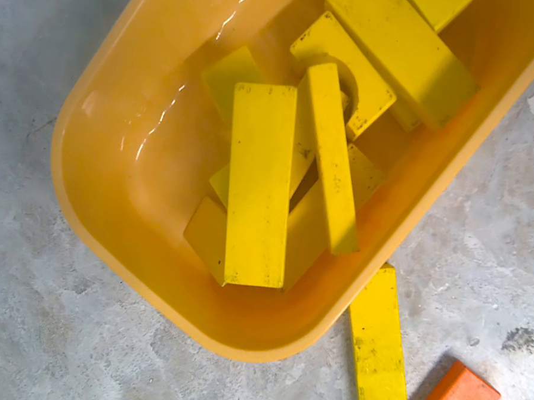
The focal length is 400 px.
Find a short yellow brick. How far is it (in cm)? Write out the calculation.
Position in the image: (375, 323)
Edge pixels: (352, 345), (402, 340)
Size in the image = √((402 − 352)² + (345 − 340)²) = 50 px
True size ≈ 3.0 cm
Distance = focal length × true size / size in the image = 400 × 3.0 / 50 = 24.0 cm
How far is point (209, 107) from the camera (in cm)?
24.8
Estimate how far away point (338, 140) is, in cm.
20.4
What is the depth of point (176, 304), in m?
0.202
